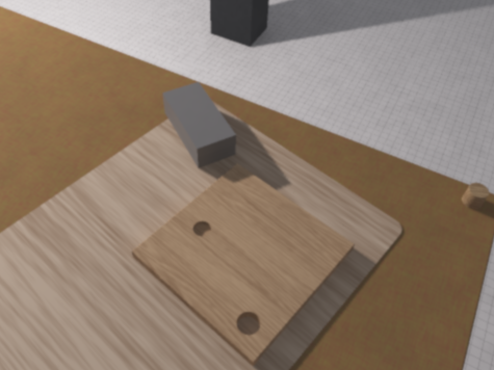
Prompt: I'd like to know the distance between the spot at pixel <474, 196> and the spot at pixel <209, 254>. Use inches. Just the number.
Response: 12

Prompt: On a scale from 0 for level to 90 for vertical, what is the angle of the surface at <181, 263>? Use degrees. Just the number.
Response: 0

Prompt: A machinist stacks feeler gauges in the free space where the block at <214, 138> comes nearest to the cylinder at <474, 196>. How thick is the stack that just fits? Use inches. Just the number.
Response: 11

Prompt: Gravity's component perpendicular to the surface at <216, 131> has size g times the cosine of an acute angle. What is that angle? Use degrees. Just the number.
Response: 0

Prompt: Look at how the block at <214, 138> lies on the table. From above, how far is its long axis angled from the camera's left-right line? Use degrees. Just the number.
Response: 62

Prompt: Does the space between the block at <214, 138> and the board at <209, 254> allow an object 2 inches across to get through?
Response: No.

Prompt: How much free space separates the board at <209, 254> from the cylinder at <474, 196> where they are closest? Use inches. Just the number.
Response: 6

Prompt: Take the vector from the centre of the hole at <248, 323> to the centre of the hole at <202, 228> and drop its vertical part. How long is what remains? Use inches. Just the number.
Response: 5

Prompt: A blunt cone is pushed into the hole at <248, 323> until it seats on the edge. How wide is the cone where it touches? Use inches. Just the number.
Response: 1

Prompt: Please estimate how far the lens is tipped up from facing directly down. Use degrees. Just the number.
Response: 38

